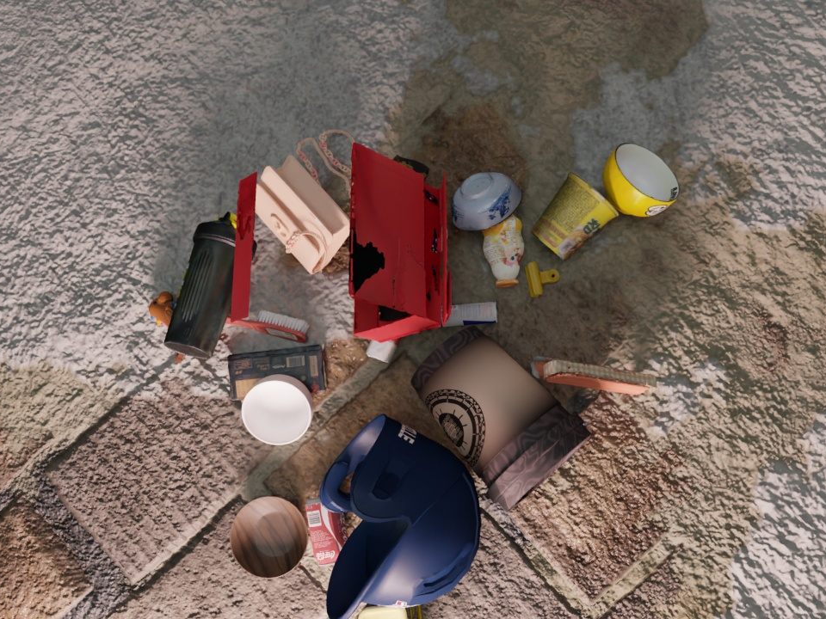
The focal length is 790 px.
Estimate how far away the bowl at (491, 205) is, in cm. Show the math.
Endpoints: (452, 201), (520, 201)
Physical size: about 10.4 cm
Size in the image = 520 - 452 = 68 px
Depth = focal length * physical size / size in the image = 790 * 10.4 / 68 = 120.8 cm
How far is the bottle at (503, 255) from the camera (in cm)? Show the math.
Endpoints: (511, 215), (510, 287)
Physical size: about 10.9 cm
Size in the image = sqrt((511 - 510)^2 + (287 - 215)^2) = 72 px
Depth = focal length * physical size / size in the image = 790 * 10.9 / 72 = 119.6 cm
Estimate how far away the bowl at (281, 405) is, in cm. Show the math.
Endpoints: (240, 410), (313, 410)
Physical size: about 10.9 cm
Size in the image = 313 - 240 = 73 px
Depth = focal length * physical size / size in the image = 790 * 10.9 / 73 = 118.0 cm
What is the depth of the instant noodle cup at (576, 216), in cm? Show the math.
Endpoints: (597, 191), (548, 249)
Physical size: about 11.3 cm
Size in the image = sqrt((597 - 548)^2 + (249 - 191)^2) = 76 px
Depth = focal length * physical size / size in the image = 790 * 11.3 / 76 = 117.5 cm
